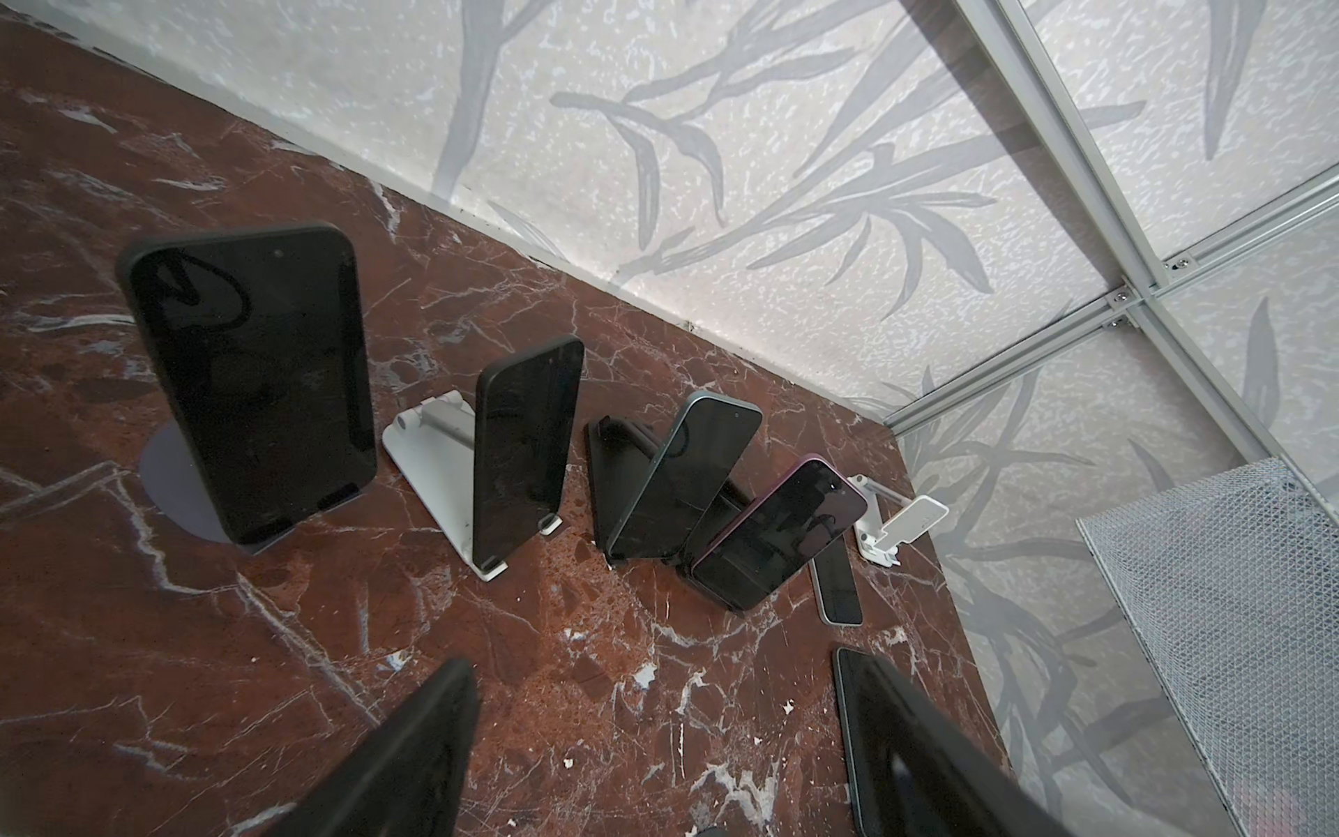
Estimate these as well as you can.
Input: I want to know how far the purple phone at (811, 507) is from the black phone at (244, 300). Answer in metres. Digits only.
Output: 0.354
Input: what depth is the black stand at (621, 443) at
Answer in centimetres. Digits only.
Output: 44.2
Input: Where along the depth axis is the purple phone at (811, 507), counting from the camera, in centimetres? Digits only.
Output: 37.3
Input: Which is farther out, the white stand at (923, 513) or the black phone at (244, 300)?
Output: white stand
